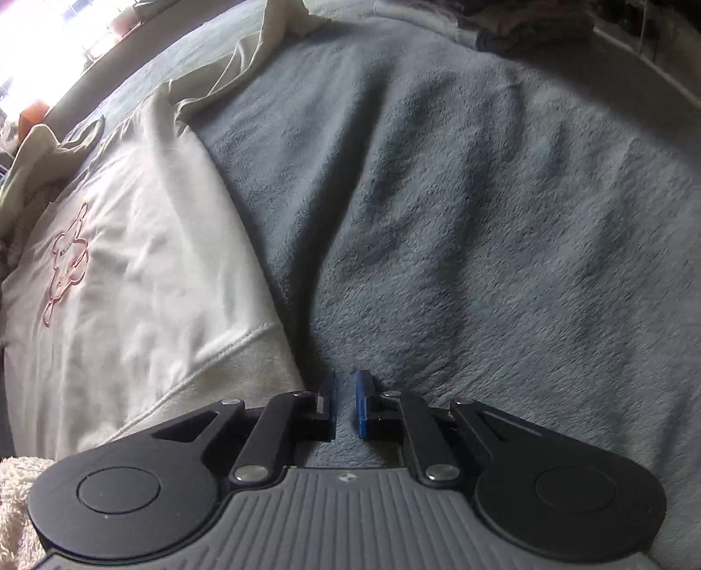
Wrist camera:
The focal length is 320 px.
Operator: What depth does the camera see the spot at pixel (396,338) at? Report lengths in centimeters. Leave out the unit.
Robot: 16.3
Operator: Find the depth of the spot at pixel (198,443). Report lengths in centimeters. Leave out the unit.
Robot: 6.3
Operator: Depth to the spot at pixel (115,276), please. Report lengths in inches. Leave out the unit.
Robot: 10.0
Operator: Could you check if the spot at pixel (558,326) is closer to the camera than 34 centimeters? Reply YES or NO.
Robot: YES
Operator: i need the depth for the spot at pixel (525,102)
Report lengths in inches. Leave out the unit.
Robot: 8.0
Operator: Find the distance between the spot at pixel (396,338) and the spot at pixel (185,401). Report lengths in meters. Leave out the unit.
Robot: 0.134
